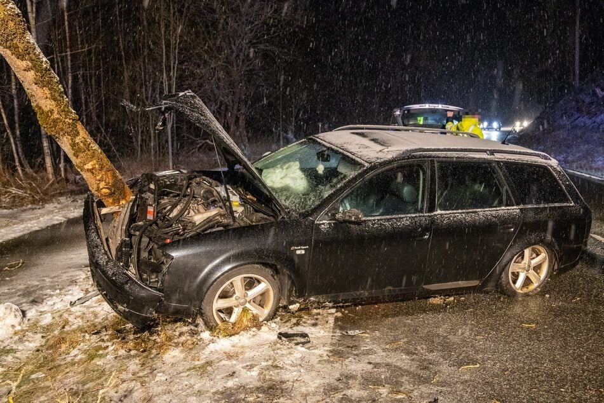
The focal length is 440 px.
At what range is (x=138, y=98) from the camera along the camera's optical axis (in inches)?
682

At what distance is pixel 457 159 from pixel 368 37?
3242 cm

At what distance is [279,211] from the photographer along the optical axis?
3.78m

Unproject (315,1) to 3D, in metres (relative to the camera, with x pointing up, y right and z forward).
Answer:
(12.96, 0.87, 28.61)

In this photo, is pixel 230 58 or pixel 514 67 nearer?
pixel 230 58

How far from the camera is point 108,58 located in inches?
728

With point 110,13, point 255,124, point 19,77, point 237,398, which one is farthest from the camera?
point 255,124

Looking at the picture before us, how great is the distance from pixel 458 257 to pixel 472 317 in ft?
2.13

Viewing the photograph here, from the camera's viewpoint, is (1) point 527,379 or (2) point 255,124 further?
(2) point 255,124

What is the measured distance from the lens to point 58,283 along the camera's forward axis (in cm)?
484

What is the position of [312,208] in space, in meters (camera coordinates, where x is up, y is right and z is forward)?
(-0.06, 0.09, 3.83)

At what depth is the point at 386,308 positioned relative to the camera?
4.50 metres

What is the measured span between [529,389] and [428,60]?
39.9 m

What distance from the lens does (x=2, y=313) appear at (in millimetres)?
3848

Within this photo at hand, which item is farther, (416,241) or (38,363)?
(416,241)

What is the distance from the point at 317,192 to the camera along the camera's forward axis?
4066mm

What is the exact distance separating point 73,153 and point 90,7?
1481 centimetres

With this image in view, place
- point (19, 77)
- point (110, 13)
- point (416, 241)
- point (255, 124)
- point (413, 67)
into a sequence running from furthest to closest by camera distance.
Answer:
point (413, 67), point (255, 124), point (110, 13), point (19, 77), point (416, 241)

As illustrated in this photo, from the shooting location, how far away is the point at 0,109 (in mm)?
10852

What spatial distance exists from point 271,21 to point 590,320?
61.3 feet

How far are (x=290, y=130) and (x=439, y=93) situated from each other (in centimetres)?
2093

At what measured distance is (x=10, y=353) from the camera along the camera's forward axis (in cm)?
349

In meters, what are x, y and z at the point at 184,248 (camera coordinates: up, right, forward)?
(-0.37, -0.92, 3.45)
